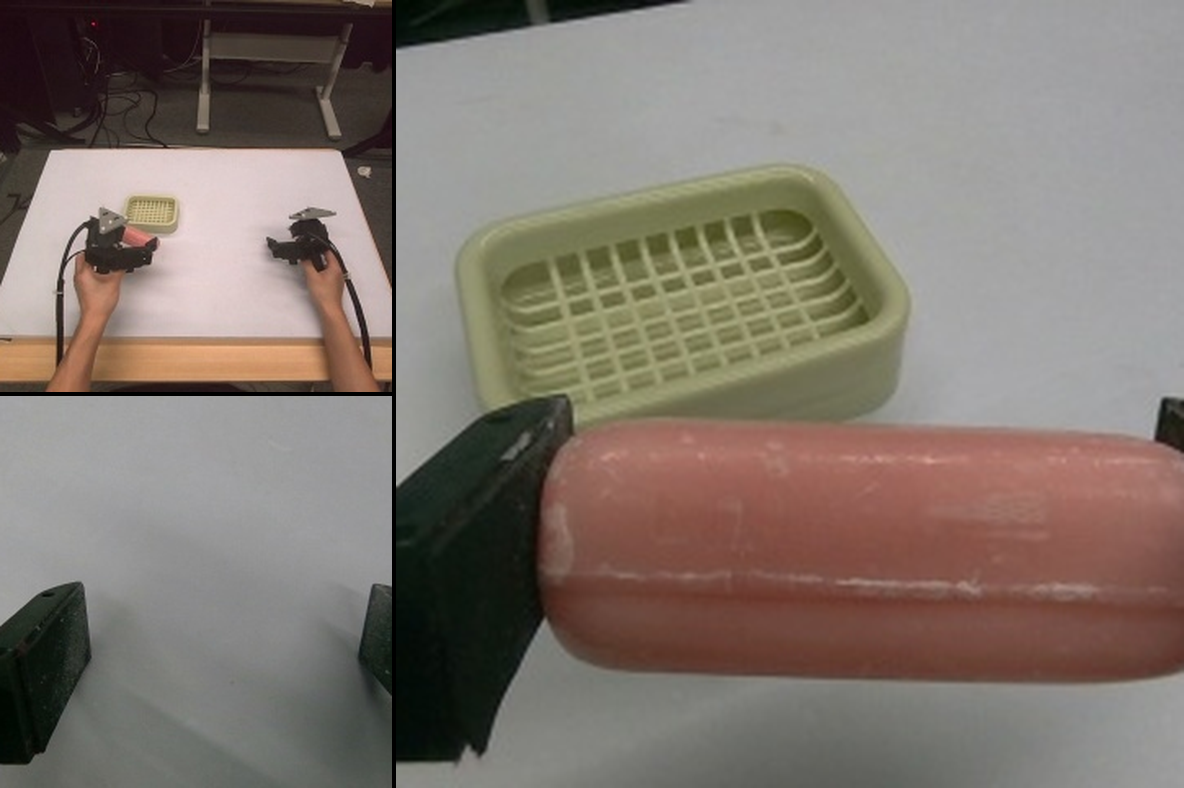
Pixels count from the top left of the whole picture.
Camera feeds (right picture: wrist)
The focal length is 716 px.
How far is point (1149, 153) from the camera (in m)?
0.314
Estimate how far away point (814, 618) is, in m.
0.075
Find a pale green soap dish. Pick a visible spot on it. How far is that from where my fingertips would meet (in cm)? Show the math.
Where the fingertips would meet: at (850, 442), depth ~ 11.4 cm
Pale green soap dish: at (686, 300), depth ~ 22.6 cm
Ahead = object depth - fingertip depth = 22.6 - 11.4 = 11.2 cm
Right of the fingertips ~ -4.2 cm
Down from the fingertips ~ -3.7 cm
Distance = sqrt(ahead**2 + right**2 + down**2) = sqrt(11.2**2 + (-4.2)**2 + (-3.7)**2) = 12.5 cm
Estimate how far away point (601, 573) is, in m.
0.076
